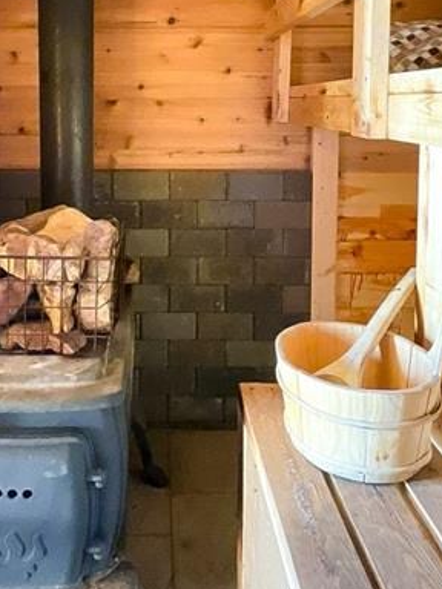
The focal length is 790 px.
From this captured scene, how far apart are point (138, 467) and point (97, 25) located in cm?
135

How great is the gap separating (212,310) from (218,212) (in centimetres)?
32

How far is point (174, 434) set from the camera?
2.57 metres

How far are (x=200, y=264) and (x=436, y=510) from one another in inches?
57.1

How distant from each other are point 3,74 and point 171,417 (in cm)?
123

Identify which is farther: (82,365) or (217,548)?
(217,548)

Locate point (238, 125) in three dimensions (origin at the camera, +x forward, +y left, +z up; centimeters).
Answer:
(248, -5, 54)

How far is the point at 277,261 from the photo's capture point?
2.56 m

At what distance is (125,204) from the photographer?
8.11 feet

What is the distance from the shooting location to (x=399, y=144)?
2.52 meters

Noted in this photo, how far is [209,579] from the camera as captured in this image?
6.09 feet

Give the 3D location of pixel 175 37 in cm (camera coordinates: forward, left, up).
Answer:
(241, 14, 81)

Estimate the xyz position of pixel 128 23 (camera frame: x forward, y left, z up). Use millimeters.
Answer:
(2383, 289, 847)

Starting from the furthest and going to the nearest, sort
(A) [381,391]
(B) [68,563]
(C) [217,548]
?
1. (C) [217,548]
2. (B) [68,563]
3. (A) [381,391]

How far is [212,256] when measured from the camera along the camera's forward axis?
253cm

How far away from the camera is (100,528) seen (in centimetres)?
143

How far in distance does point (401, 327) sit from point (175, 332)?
2.33 feet

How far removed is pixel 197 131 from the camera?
8.10 feet

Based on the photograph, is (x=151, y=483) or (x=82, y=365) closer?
(x=82, y=365)

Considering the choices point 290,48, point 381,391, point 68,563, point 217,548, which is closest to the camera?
point 381,391

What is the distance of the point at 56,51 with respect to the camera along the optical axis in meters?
1.88

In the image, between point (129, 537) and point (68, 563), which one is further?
point (129, 537)

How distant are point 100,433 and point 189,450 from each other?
112 cm
